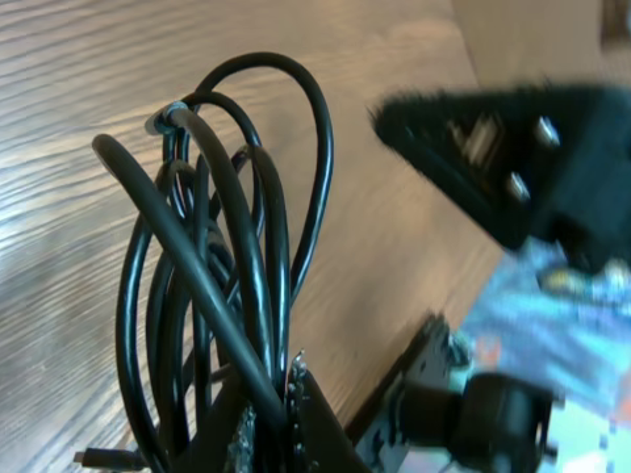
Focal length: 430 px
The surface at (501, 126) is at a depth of 16.8cm.
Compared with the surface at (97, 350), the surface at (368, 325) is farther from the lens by 21.5cm.
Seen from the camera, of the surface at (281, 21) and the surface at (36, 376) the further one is the surface at (281, 21).
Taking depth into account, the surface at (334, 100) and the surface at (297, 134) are 8.2cm apart.
